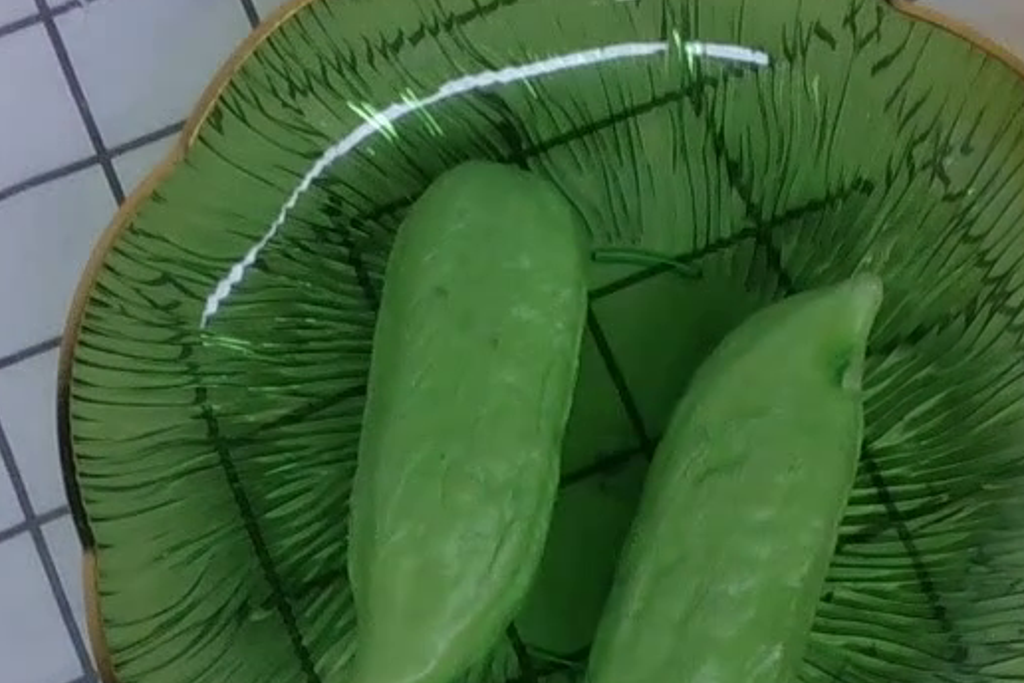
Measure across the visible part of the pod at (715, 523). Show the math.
Actual span ~ 4.2 cm
Edges: (641, 502), (830, 557)
Span in the image = sqrt((830 - 641)**2 + (557 - 502)**2) = 197 px
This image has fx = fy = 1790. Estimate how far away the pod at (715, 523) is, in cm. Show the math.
Depth = focal length * actual span / span in the image = 1790 * 4.2 / 197 = 38.2 cm
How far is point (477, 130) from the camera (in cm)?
42.8
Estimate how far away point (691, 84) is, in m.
0.430
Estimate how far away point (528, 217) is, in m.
0.393
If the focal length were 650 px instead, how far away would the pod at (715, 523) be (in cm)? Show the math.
Depth = focal length * actual span / span in the image = 650 * 4.2 / 197 = 13.9 cm
